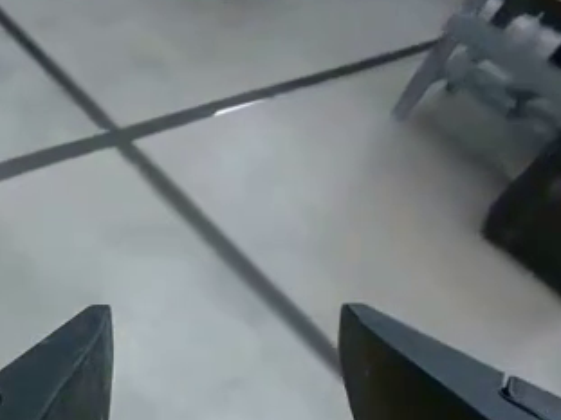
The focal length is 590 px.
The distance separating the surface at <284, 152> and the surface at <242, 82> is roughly 0.52 m.
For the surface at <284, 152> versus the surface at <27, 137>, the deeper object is the surface at <284, 152>.
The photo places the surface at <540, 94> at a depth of 2.58 m.
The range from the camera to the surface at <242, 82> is 2.86 m.
